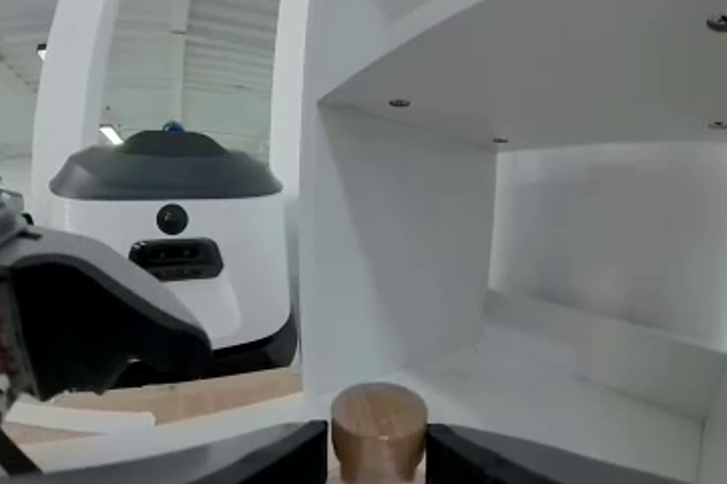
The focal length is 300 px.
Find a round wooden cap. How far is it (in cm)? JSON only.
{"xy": [380, 434], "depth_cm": 8.6}
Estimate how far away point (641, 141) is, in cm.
20.0
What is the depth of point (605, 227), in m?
0.262
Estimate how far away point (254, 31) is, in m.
2.040
